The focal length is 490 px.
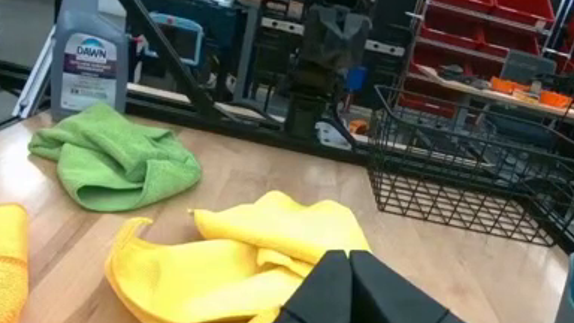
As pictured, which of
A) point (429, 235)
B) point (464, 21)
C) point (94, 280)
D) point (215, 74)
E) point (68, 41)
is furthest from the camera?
point (464, 21)

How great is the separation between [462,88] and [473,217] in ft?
8.615

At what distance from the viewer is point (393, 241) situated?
531mm

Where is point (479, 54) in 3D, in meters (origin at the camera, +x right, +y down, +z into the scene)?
(1.560, -0.863, 3.915)

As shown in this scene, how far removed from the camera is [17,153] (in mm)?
540

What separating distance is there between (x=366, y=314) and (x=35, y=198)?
1.478 ft

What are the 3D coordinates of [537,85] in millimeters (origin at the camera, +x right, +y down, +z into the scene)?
(1637, -491, 3125)

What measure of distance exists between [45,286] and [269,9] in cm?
40.3

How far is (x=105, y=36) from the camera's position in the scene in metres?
0.636

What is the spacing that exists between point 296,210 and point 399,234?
5.40 inches

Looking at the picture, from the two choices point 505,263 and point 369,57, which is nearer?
point 505,263

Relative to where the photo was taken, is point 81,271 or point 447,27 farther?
point 447,27

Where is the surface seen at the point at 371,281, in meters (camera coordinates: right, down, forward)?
(0.015, 0.022, 0.086)

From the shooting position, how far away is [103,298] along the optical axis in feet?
1.140

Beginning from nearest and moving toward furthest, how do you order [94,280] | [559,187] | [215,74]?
[94,280]
[559,187]
[215,74]

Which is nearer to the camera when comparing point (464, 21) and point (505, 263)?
point (505, 263)

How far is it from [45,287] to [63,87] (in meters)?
0.364

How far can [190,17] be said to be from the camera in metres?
2.694

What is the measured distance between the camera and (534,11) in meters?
4.043

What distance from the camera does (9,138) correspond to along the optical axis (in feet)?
1.885

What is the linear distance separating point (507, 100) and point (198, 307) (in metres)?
3.009

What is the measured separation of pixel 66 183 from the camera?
47.1 cm

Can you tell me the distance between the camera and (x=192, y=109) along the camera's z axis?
787mm
